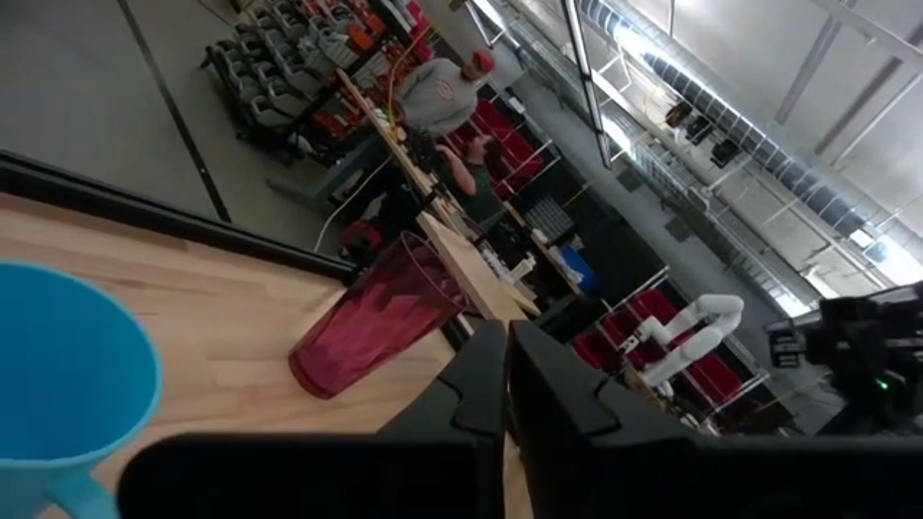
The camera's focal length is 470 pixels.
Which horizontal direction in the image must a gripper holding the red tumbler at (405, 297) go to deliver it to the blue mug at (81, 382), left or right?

Left

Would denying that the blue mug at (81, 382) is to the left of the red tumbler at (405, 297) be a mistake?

Yes

